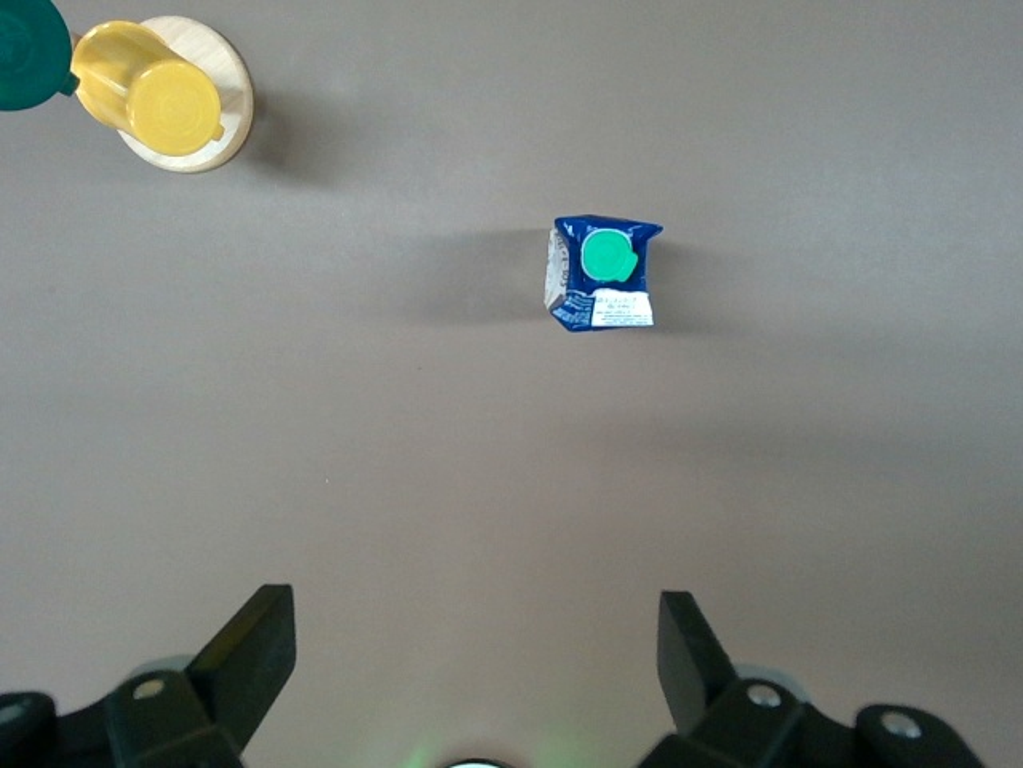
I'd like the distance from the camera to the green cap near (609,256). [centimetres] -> 38.5
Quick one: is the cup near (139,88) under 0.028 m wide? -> No
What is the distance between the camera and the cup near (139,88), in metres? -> 0.404
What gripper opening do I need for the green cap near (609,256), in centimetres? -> 3.3
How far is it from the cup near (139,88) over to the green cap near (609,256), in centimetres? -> 32.8
